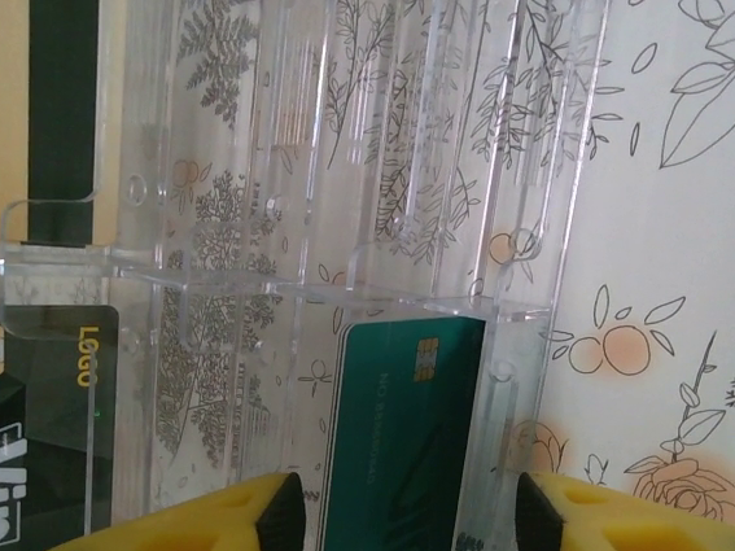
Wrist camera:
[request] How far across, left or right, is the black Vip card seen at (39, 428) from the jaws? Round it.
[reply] From here, 8 centimeters left.
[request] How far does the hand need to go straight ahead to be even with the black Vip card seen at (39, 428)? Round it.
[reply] 2 centimeters.
